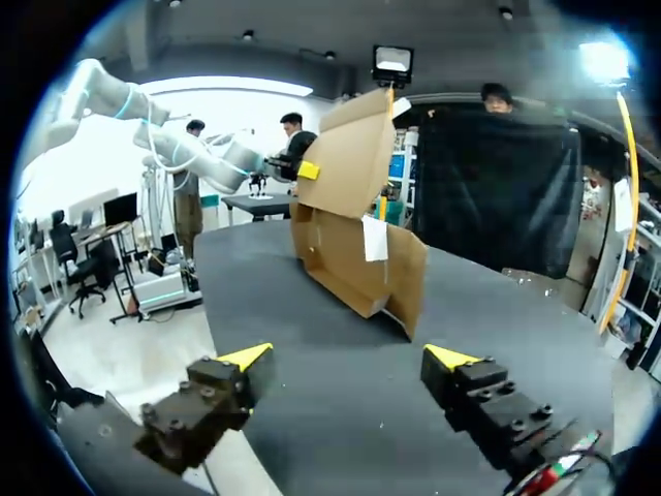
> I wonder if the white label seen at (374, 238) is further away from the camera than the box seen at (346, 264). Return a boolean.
False
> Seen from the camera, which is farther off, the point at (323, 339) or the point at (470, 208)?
point at (470, 208)
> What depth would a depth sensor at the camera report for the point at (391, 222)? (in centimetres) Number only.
293.1
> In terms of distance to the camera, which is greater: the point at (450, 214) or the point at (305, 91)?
point at (305, 91)
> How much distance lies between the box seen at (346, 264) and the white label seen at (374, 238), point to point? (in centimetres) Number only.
13.7
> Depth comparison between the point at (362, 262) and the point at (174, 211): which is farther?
point at (174, 211)
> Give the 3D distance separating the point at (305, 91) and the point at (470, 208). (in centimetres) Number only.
319.2
